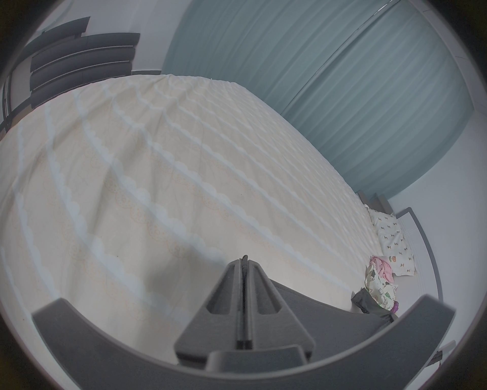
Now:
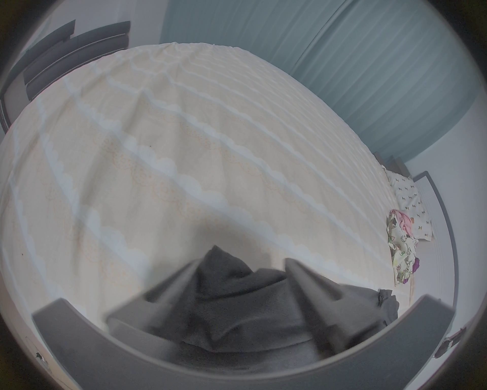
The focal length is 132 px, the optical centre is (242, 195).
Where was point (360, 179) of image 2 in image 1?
[341, 238]
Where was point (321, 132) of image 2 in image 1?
[306, 192]
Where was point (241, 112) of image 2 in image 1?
[220, 192]
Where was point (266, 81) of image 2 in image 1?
[256, 131]
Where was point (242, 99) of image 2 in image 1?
[224, 168]
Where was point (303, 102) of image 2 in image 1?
[291, 154]
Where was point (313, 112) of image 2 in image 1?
[300, 165]
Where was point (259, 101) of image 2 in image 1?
[242, 168]
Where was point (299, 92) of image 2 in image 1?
[288, 140]
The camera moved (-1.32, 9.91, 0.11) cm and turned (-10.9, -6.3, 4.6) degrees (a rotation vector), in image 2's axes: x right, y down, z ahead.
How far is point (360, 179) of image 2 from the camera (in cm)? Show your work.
Match in image 1: (341, 238)
Lens distortion: too large to triangulate
Depth ≈ 33.8 cm
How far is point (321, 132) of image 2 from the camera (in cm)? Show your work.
Match in image 1: (306, 192)
Lens distortion: too large to triangulate
Depth ≈ 34.0 cm
